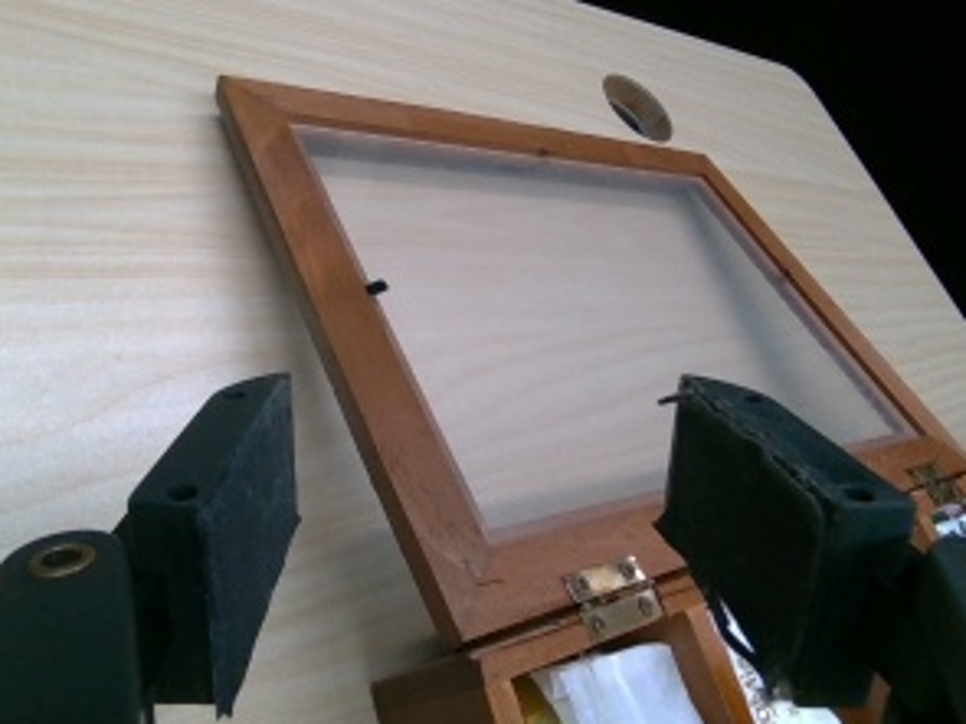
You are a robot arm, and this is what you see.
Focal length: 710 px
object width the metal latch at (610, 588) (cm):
1.6
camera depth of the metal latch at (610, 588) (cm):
16.6
